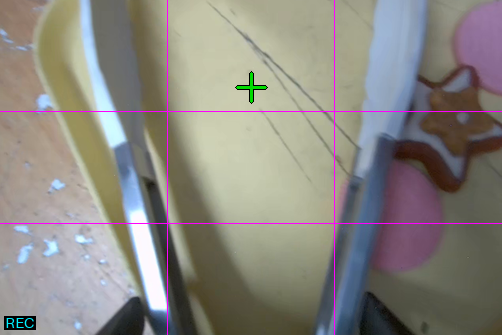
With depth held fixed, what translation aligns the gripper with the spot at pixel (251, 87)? 0.2cm right and 6.0cm up, roughly.
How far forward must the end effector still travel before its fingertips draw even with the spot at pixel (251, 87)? Still 6.3cm.
